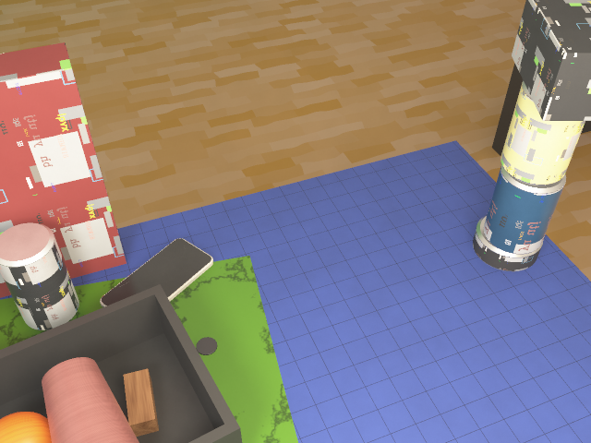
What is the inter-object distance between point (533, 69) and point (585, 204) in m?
1.609

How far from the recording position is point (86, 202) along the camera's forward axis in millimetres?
740

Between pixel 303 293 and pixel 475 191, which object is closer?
pixel 303 293

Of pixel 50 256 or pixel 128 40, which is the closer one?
pixel 50 256

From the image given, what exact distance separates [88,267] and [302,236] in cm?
28.3

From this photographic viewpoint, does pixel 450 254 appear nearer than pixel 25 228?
No

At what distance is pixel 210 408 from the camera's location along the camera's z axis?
633 mm

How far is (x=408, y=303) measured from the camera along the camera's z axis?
0.783 metres

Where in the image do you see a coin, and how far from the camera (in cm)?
(206, 346), 73.4 cm

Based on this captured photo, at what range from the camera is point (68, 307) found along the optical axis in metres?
0.748

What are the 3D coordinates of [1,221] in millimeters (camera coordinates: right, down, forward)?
(-332, -1, 714)

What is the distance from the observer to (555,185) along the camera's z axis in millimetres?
721

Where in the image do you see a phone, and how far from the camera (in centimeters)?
(163, 270), 80.9 centimeters

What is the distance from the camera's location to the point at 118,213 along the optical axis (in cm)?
205.6

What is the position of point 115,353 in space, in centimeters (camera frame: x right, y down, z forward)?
(-20.6, 15.1, 72.4)

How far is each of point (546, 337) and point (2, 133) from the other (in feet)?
2.117

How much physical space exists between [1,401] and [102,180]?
262 millimetres

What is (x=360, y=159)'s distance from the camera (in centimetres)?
225.7

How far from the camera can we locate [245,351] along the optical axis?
0.732 metres
